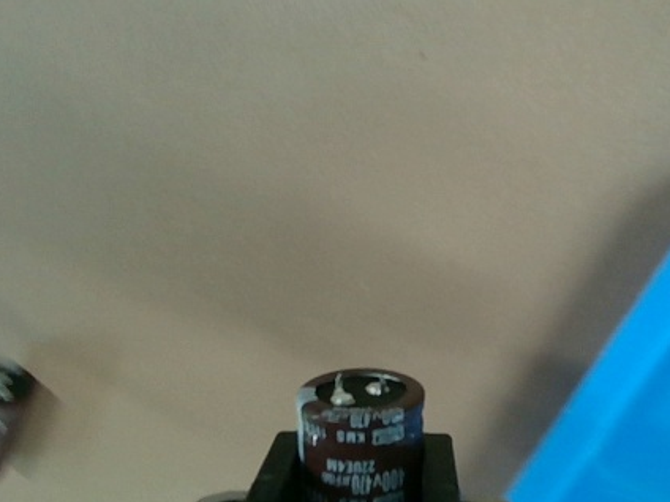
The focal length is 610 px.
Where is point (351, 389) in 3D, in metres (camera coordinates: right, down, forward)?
(0.004, 0.032, 0.140)

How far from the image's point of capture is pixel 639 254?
0.661 feet

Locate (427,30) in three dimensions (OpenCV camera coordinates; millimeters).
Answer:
(32, -77, 211)

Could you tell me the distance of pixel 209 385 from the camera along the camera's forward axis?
286 millimetres

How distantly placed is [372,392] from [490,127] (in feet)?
0.38

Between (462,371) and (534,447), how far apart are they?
1.63 inches

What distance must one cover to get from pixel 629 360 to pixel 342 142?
0.13m

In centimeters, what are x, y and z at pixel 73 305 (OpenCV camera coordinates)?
(-12.3, 2.6, 30.4)

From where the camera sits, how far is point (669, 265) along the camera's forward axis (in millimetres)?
168

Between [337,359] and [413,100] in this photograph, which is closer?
[413,100]

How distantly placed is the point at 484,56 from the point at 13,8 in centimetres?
20.1

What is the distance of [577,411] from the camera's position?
0.19 metres

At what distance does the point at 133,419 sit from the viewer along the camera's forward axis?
1.013 ft

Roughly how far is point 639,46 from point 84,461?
0.32 meters

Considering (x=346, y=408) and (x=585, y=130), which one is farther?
(x=585, y=130)

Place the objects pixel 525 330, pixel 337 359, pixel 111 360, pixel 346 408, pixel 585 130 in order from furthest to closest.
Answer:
pixel 111 360 → pixel 337 359 → pixel 525 330 → pixel 585 130 → pixel 346 408

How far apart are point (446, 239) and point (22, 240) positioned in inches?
8.04

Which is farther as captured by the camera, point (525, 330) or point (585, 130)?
point (525, 330)

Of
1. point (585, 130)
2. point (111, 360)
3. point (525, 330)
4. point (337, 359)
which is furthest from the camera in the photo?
point (111, 360)

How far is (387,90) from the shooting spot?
8.72 inches

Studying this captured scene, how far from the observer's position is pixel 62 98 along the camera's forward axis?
10.87 inches

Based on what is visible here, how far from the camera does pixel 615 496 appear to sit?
22.3 centimetres

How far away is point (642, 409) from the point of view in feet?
0.69
